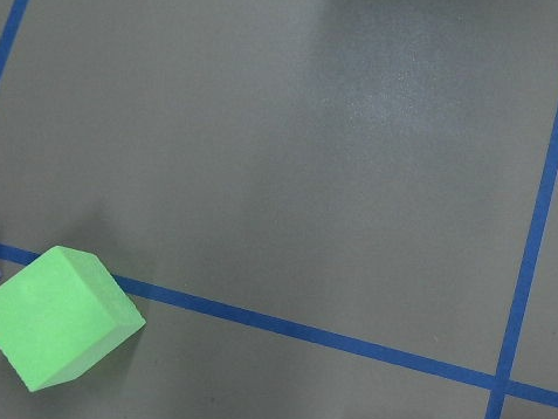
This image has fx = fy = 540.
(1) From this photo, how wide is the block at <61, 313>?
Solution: 7.6cm
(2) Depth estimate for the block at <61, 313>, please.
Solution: 31.0cm
